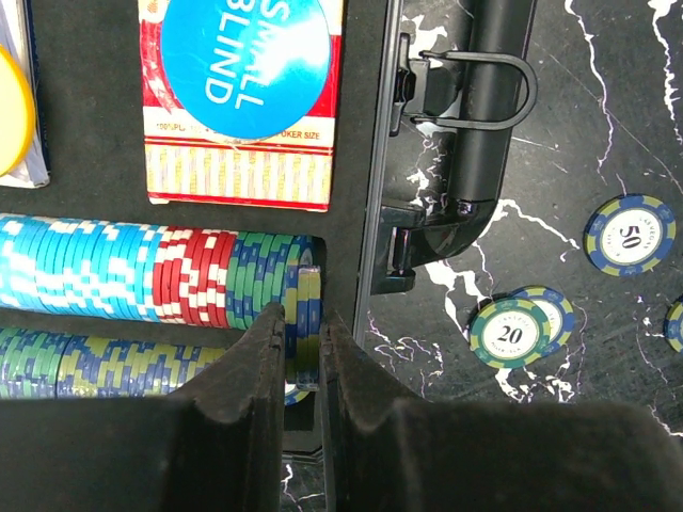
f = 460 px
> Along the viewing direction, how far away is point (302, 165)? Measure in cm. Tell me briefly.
It's roughly 15.8 cm from the lens.
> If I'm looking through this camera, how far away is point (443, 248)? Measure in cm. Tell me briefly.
That's 19.7 cm.
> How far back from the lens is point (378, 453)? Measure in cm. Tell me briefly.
About 4.2 cm from the camera.
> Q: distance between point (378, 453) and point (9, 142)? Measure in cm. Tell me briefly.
About 15.7 cm apart.
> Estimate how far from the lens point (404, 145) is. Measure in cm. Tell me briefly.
Roughly 21.5 cm.
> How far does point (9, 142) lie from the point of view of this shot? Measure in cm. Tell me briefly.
14.0 cm from the camera.
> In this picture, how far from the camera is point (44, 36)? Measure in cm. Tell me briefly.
The camera is 15.0 cm from point (44, 36).
